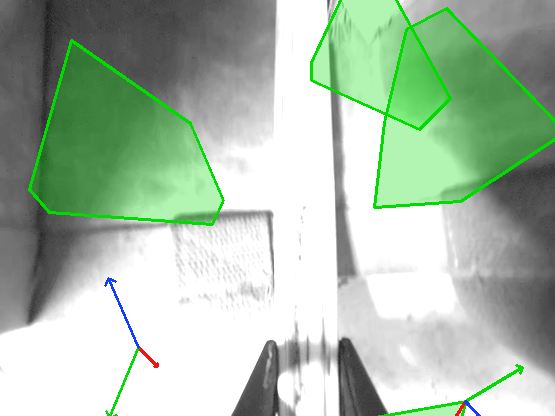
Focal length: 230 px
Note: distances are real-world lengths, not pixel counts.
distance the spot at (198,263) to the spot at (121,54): 90 millimeters
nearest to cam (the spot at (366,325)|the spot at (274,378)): the spot at (274,378)
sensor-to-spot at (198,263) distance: 105 millimeters
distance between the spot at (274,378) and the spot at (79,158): 109 millimeters
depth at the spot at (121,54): 110 millimeters
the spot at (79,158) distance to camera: 103 millimeters
